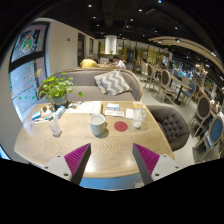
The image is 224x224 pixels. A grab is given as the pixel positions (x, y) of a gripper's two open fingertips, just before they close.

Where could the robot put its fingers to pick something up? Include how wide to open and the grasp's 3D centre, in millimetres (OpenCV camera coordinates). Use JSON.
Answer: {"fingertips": [[90, 128], [106, 125]], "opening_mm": 89, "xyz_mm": [-73, 82, 455]}

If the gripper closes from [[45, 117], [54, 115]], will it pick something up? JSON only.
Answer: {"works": true}

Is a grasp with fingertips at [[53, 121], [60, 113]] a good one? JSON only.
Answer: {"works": false, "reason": "misses"}

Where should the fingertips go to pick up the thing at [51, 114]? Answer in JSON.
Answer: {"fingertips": [[46, 120], [53, 113]]}

